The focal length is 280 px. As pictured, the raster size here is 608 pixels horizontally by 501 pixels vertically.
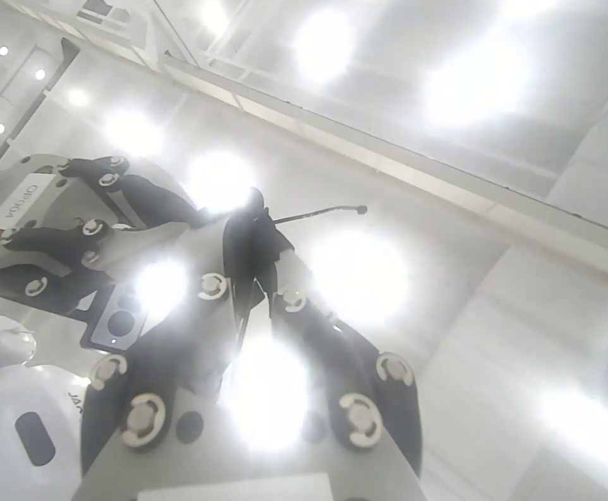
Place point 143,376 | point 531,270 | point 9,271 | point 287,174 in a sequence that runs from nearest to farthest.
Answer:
1. point 143,376
2. point 9,271
3. point 531,270
4. point 287,174

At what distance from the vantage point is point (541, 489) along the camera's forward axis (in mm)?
1879

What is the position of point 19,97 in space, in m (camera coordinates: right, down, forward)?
(-5.104, -2.751, 4.074)

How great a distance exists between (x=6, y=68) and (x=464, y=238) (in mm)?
7595

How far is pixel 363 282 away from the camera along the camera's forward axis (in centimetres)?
238.7

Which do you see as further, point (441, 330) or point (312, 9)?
point (312, 9)

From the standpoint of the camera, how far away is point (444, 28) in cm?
272.1

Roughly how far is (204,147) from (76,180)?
3.366 meters

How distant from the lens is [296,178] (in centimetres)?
279.6

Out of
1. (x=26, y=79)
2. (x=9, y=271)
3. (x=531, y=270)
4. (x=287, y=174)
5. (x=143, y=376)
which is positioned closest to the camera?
(x=143, y=376)

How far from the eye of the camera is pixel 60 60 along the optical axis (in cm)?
410.9

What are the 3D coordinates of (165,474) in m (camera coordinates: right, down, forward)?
(-0.029, 0.046, 0.059)

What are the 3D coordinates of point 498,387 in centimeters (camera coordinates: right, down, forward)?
(112.6, 79.8, 199.2)

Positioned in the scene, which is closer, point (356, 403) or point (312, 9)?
point (356, 403)

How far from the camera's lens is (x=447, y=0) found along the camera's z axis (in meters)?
2.788

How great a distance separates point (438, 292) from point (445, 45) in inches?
86.75

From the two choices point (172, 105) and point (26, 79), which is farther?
point (26, 79)

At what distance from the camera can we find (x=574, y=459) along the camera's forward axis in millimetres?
1866

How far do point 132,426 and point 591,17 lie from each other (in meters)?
3.691

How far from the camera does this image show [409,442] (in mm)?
79

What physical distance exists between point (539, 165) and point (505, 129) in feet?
1.218

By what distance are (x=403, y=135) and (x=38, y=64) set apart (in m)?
6.285

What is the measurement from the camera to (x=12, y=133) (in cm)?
406.2
